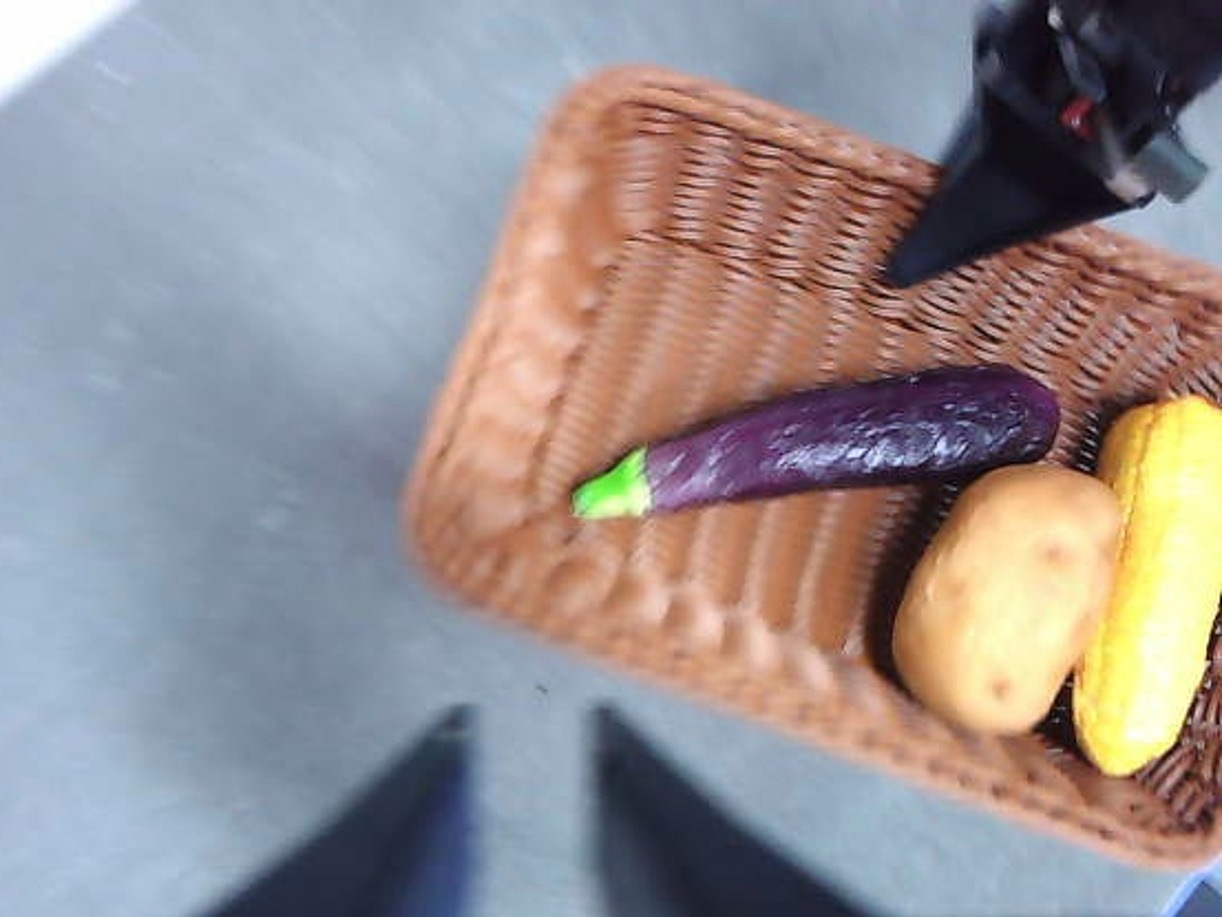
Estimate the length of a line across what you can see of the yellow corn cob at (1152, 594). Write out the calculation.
Actual span ≈ 13.8 cm
Endpoints: (1133, 774), (1174, 398)
Span in the image = sqrt((1174 - 1133)^2 + (774 - 398)^2) = 378 px
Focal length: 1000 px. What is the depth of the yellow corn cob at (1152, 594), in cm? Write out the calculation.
Distance = focal length * actual span / span in the image = 1000 * 13.8 / 378 = 36.5 cm
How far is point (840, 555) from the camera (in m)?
0.421
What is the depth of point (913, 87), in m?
0.547
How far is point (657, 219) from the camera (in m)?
0.442
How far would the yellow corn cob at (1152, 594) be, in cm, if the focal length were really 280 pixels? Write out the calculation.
Distance = focal length * actual span / span in the image = 280 * 13.8 / 378 = 10.2 cm
